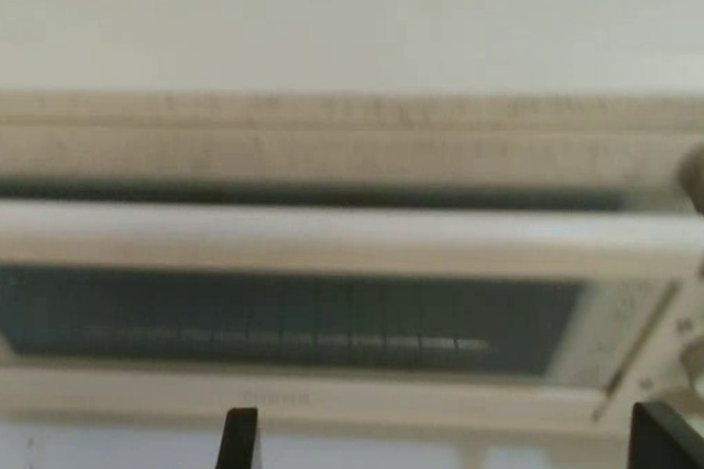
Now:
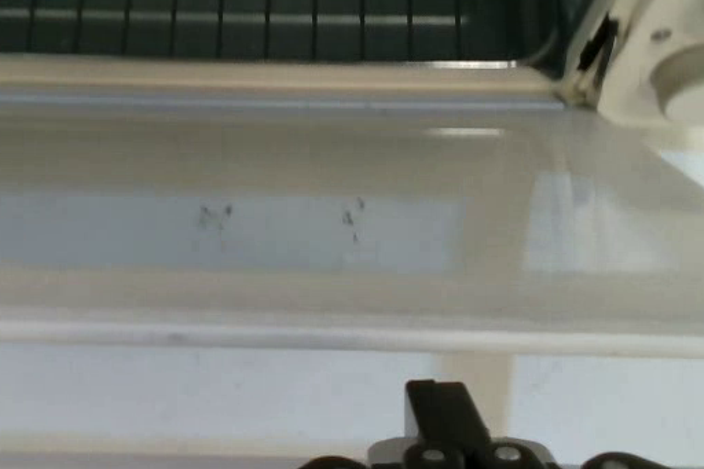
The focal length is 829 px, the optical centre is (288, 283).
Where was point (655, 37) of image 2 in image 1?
[642, 385]
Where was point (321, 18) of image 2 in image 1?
[390, 340]
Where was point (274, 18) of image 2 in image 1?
[354, 340]
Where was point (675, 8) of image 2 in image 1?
[652, 369]
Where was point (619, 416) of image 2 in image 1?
out of view
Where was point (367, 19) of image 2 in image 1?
[425, 342]
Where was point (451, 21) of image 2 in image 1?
[490, 345]
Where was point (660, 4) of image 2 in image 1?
[641, 366]
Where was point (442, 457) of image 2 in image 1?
on the gripper
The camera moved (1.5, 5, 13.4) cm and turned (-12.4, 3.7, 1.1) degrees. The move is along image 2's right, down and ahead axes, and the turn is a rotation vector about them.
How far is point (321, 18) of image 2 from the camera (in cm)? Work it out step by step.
Same point in image 1: (390, 340)
Lens distortion: small
Without the rotation = (390, 340) rotated by (12.4, -3.7, -1.1) degrees = (336, 158)
Disparity in y = 158 - 18 = 140 px
Pixels from centre = 158 - 283 = -125 px
Depth = (focal length × move down - pixels from centre × move ahead) / disparity = (829 × 5 - (-125) × 13.4) / 140 = (4145 - (-1675)) / 140 = 5820 / 140 = 41.6 cm
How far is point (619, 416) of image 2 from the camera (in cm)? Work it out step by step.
Same point in image 1: out of view, so can't triangulate
Depth ≈ 39.4 cm
